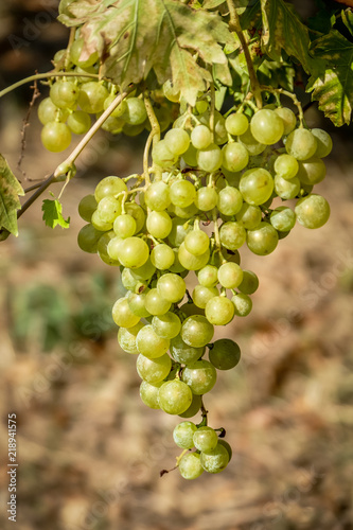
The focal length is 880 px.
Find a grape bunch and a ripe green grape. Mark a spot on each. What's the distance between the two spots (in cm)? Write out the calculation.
Grape bunch: pixel (204, 242), depth ≈ 41.9 cm
Ripe green grape: pixel (257, 186), depth ≈ 42.1 cm
Offset in the image plane ≈ 3.7 cm
Depth offset = 42.1 - 41.9 = 0.2 cm
Distance = √(offset in the image plane² + depth offset²) = √(3.7² + 0.2²) = 3.7 cm
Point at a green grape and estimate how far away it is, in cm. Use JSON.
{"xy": [199, 376], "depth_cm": 45.4}
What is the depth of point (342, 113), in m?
0.456
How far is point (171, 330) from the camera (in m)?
0.436
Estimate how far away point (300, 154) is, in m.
0.422
